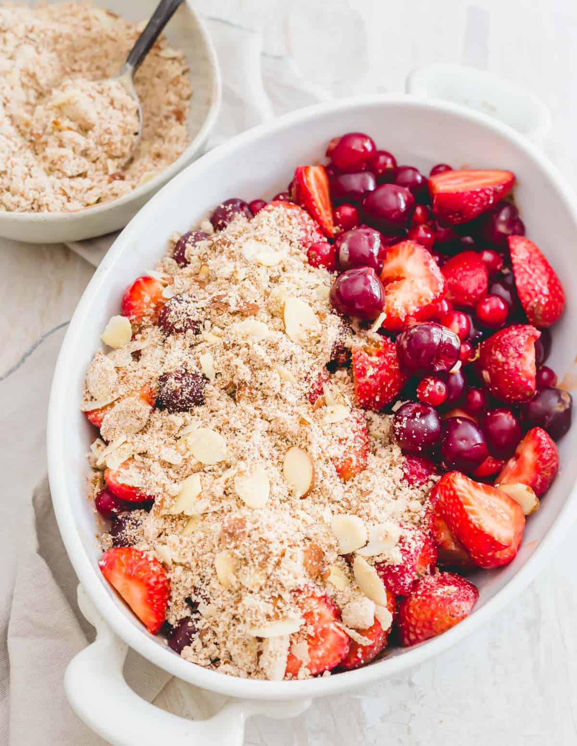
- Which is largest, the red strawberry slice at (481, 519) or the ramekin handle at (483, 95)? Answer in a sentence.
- The ramekin handle is physically larger.
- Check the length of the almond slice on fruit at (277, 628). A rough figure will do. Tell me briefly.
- Estimated 18 mm.
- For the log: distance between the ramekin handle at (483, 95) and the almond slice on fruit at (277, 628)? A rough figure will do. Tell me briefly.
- About 246 mm apart.
